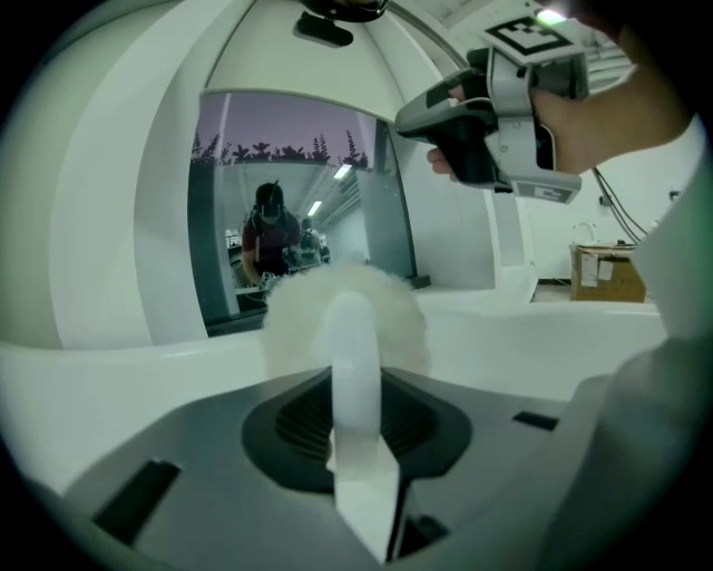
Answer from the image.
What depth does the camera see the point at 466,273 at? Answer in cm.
57.3
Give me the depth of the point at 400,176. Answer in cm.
72.6
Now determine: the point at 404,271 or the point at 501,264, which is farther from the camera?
point at 501,264
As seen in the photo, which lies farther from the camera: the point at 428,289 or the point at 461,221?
point at 428,289
